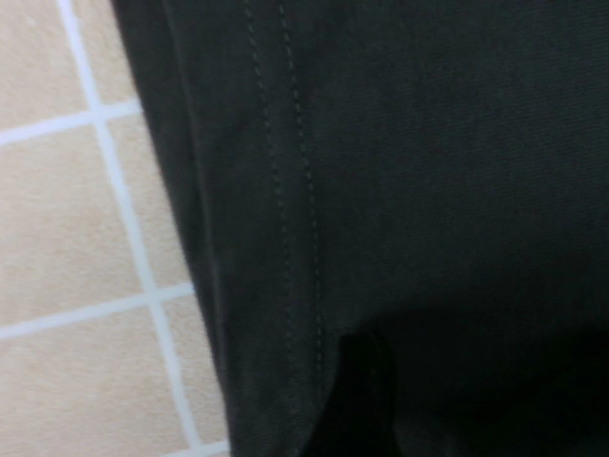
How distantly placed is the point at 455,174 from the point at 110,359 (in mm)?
82

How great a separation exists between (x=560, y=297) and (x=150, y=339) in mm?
86

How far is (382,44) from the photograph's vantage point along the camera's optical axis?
0.357 ft

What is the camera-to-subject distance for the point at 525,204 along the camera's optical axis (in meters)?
0.12

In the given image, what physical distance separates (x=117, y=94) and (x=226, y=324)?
0.165 ft

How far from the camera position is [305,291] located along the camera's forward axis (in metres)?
0.12

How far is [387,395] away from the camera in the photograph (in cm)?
10.1

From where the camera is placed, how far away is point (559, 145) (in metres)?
0.11

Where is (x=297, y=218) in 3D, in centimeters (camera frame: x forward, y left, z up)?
(11.3, 0.1, 0.2)

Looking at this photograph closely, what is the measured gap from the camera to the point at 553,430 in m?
0.12

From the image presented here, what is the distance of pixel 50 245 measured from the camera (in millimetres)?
115

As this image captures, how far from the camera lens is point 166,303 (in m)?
0.12

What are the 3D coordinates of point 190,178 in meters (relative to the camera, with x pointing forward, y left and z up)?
(0.113, 0.022, 0.010)

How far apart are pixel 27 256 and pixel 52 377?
0.03 meters

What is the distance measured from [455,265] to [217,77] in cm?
6.0

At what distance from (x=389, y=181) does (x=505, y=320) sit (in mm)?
38

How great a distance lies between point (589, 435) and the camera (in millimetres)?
119

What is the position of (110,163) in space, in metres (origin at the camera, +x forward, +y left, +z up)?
(0.112, 0.038, 0.013)

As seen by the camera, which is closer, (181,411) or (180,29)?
(180,29)
